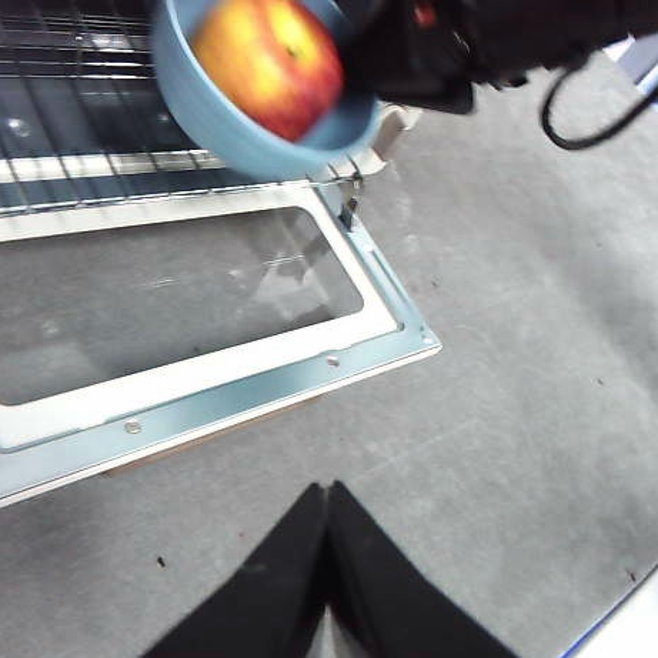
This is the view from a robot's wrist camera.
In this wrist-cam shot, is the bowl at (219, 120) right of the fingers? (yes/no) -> no
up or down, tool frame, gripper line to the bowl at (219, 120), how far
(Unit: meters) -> up 0.062 m
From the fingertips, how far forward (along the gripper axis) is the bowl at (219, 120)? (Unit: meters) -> 0.221 m
